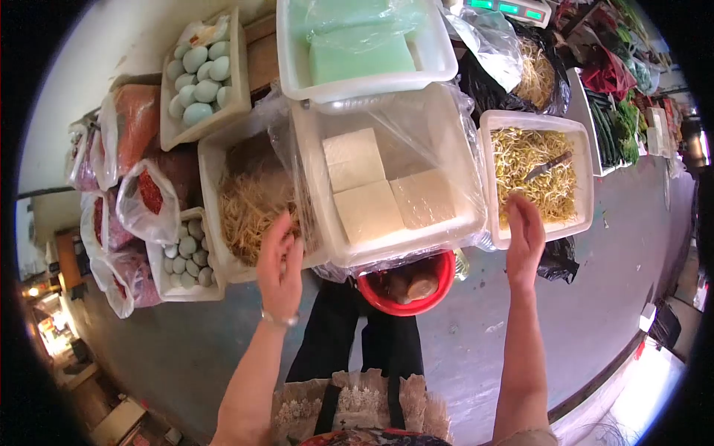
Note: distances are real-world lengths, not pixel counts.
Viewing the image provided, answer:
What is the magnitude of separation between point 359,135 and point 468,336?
3.616 feet

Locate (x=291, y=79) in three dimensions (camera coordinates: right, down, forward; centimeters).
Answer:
(-10.5, -20.5, 26.6)

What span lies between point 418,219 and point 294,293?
0.275 m

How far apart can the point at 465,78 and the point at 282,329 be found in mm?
604

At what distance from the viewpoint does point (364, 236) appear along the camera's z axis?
435 mm

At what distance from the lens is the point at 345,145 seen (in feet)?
1.403

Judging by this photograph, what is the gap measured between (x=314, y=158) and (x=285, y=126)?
0.092 m

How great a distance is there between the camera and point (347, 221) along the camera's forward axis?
0.427 meters

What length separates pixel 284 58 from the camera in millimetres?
256

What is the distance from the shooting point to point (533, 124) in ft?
1.370

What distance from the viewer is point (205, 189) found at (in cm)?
39.2

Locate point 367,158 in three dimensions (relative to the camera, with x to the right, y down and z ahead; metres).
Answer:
(0.004, -0.124, 0.423)

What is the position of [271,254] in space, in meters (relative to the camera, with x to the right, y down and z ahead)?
(-0.126, 0.041, 0.285)

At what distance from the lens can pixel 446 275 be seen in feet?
1.897

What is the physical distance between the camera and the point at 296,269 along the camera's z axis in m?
0.290

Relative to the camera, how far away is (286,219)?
0.330 m
